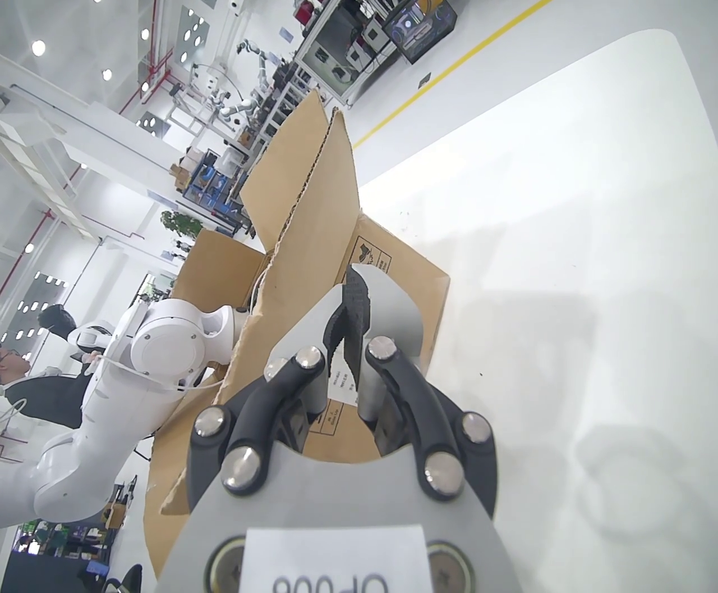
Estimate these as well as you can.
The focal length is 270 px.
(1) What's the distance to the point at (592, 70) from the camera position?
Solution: Approx. 11.6 inches
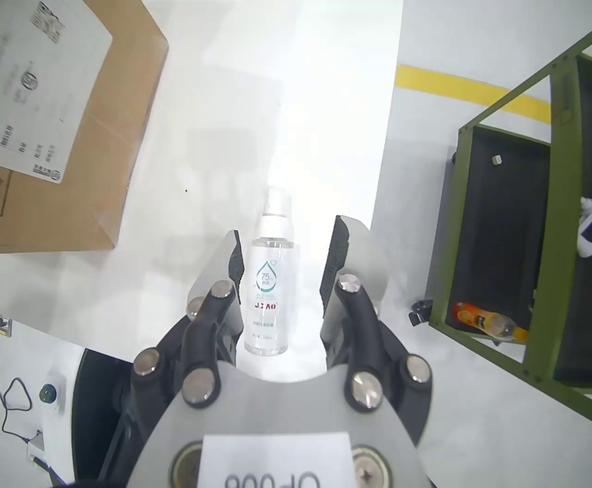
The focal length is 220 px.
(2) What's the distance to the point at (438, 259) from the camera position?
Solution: Approx. 32.3 inches
